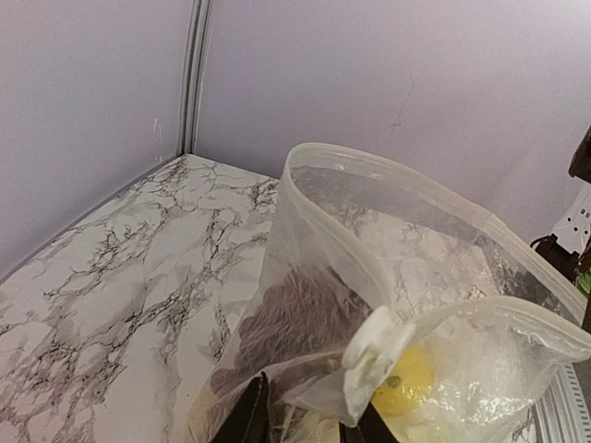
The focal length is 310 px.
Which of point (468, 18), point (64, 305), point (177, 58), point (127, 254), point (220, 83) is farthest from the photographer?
point (220, 83)

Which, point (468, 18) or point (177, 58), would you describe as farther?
point (177, 58)

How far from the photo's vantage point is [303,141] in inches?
25.29

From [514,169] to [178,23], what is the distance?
0.754 metres

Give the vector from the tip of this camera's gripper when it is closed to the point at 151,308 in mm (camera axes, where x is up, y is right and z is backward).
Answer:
(-39, -171, -227)

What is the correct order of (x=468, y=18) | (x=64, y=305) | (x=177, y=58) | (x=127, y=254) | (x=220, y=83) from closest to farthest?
(x=64, y=305), (x=127, y=254), (x=468, y=18), (x=177, y=58), (x=220, y=83)

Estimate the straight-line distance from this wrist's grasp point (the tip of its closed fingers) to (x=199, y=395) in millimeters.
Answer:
213

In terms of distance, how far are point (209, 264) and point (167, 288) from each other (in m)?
0.070

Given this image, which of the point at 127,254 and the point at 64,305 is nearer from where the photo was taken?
the point at 64,305

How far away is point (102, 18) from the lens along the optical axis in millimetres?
324

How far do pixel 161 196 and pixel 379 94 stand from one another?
1.473ft

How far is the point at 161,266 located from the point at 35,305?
175 millimetres

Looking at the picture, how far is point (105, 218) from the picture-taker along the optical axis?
1.399ft

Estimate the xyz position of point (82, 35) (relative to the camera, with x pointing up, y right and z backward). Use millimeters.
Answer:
(270, -306, -305)

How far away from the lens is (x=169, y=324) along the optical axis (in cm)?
30.9

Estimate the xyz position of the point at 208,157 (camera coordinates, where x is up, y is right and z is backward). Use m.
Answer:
(0.169, -0.223, -0.714)

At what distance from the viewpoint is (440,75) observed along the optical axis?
50.5cm

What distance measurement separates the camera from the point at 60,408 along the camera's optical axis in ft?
0.632

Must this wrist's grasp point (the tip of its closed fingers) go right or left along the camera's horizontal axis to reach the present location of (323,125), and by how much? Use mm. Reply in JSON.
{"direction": "right", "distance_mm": 45}

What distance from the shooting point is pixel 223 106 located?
0.643 metres

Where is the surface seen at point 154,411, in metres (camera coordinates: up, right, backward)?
(-0.165, -0.132, -0.226)

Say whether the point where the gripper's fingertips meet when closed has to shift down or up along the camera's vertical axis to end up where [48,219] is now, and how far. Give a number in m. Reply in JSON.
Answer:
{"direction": "up", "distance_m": 0.066}

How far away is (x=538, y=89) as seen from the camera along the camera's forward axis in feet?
1.485

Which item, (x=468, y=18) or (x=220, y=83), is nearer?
(x=468, y=18)

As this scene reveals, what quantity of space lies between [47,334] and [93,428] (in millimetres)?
124

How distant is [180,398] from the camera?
0.245m

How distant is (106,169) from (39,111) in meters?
0.183
